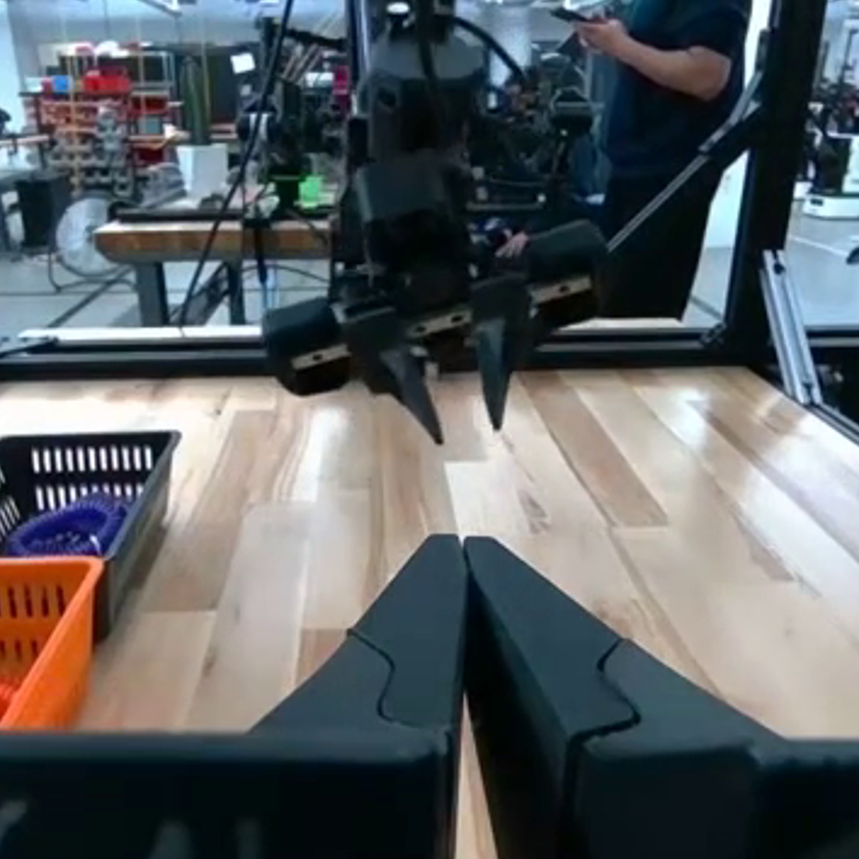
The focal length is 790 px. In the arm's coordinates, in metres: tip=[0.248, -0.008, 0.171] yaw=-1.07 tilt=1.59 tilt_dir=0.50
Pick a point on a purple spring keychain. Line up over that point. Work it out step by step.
Purple spring keychain: pixel (74, 530)
Where the gripper would land: below the picture
Offset right in the picture ≈ -0.202 m
Offset up in the picture ≈ 0.310 m
Picture right, in the arm's axes = (cos(yaw), sin(yaw)) = (cos(-1.07), sin(-1.07)) = (0.480, -0.877)
Picture up, in the arm's axes = (-sin(yaw), cos(yaw)) = (0.877, 0.480)
Move = offset right · picture right + offset up · picture up = -0.202 · (0.480, -0.877) + 0.310 · (0.877, 0.480) = (0.175, 0.326) m
Goal = tip + move = (0.248, -0.008) + (0.175, 0.326) = (0.423, 0.318) m
Distance to move = √(0.175² + 0.326²) = 0.370 m
Lined up before moving (within 0.02 m)? 0.370 ≥ 0.02, so no
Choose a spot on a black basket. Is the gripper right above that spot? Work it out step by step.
Black basket: pixel (37, 471)
Where the gripper would land: below the picture
Offset right in the picture ≈ -0.240 m
Offset up in the picture ≈ 0.357 m
Picture right, in the arm's axes = (cos(yaw), sin(yaw)) = (cos(-1.07), sin(-1.07)) = (0.480, -0.877)
Picture up, in the arm's axes = (-sin(yaw), cos(yaw)) = (0.877, 0.480)
Move = offset right · picture right + offset up · picture up = -0.240 · (0.480, -0.877) + 0.357 · (0.877, 0.480) = (0.198, 0.382) m
Goal = tip + move = (0.248, -0.008) + (0.198, 0.382) = (0.446, 0.374) m
Distance to move = √(0.198² + 0.382²) = 0.430 m
Lined up (within 0.02 m)? 0.430 ≥ 0.02, so no
